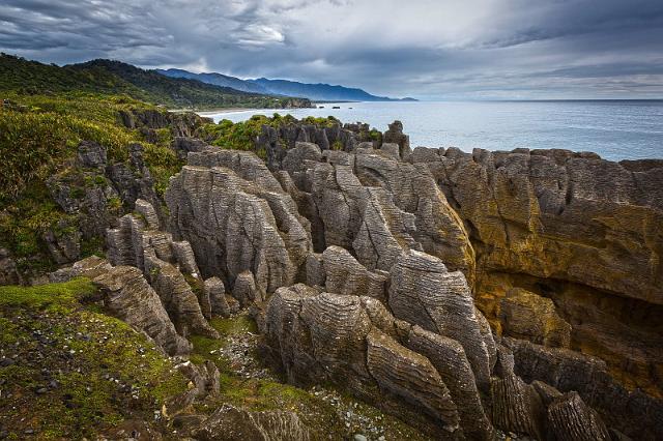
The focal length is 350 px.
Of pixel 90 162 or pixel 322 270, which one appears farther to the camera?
pixel 90 162

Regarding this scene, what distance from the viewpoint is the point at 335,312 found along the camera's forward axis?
38.4 ft

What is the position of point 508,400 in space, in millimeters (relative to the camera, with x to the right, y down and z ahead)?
(5813, 5916, 11656)

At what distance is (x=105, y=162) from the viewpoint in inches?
1539

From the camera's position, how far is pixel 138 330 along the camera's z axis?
12531 millimetres

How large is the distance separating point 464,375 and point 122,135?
5551 centimetres

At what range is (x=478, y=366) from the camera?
40.1 feet

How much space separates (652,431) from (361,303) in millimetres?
12133

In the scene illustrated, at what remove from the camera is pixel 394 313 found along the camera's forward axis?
14.4 meters

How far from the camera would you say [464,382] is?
1072 cm

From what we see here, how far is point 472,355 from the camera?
1230 cm

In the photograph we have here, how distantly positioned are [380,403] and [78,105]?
3095 inches

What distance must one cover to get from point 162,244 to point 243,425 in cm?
1326

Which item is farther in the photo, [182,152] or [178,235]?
[182,152]

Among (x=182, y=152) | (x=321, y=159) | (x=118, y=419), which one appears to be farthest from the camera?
(x=182, y=152)

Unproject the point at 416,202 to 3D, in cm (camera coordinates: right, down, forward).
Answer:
(544, -115, 2255)

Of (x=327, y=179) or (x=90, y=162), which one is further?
(x=90, y=162)

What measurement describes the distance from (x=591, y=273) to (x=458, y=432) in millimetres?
19118

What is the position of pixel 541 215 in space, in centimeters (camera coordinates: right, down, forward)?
(1550, -34, 2617)

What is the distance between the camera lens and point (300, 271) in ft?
65.5

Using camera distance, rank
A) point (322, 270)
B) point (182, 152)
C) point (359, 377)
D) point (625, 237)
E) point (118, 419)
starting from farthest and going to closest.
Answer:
point (182, 152)
point (625, 237)
point (322, 270)
point (359, 377)
point (118, 419)

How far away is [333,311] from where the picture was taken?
1174cm

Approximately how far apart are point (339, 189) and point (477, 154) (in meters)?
20.9
